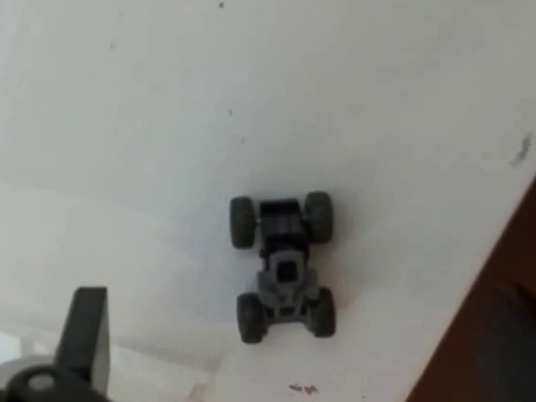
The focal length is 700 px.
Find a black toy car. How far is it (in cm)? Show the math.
Location: (288, 299)
Edge pixels: (280, 200), (288, 321)
Apparent span = √((288 − 280)² + (321 − 200)²) = 121 px
True span ≈ 3.1 cm
Depth = focal length × true span ÷ apparent span = 700 × 3.1 ÷ 121 = 17.9 cm
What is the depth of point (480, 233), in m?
0.179
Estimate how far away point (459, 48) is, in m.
0.166
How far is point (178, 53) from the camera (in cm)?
16.8
